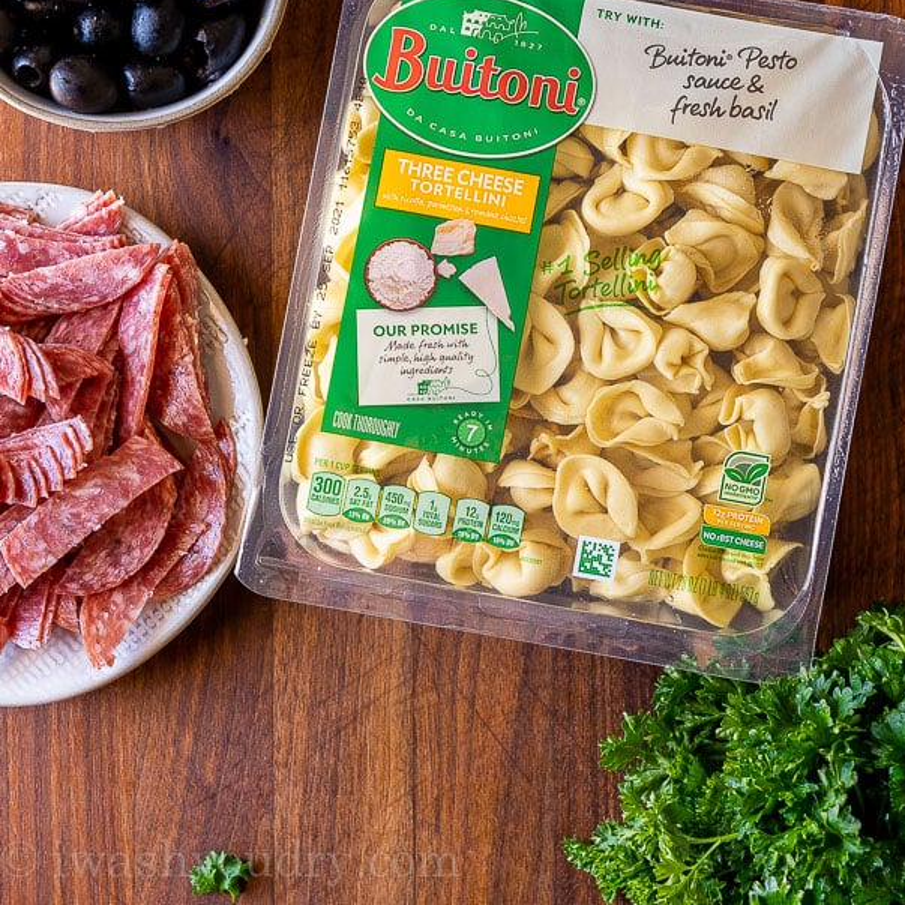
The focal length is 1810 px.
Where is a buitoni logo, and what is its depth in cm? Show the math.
Pixel: (479, 74)
Opposite edges: (368, 53), (590, 95)
Span in the image = √((590 − 368)² + (95 − 53)²) = 226 px
Actual span ≈ 7.9 cm
Depth = focal length × actual span / span in the image = 1810 × 7.9 / 226 = 63.3 cm
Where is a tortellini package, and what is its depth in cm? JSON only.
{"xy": [581, 306], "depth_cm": 63.2}
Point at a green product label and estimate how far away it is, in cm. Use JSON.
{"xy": [454, 204], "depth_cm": 63.0}
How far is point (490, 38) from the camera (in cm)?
63.5
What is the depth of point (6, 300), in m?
0.653
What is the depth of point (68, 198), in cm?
67.1
